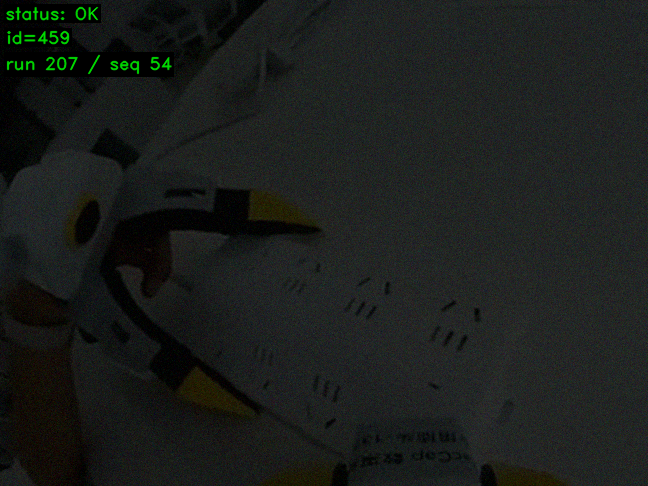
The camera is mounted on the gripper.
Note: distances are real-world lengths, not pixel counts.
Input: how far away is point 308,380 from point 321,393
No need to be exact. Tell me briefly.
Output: I get 10 mm.
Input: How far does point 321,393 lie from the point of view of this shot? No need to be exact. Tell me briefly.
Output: Point 321,393 sits about 176 mm away.
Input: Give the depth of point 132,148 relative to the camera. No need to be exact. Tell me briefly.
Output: The camera is 1877 mm from point 132,148.
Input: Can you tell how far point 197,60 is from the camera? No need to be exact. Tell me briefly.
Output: Maybe 3256 mm.
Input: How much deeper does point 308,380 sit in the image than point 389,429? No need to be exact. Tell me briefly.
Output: Point 308,380 sits 82 mm further back.
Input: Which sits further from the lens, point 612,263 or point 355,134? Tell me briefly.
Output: Point 355,134 is deeper.
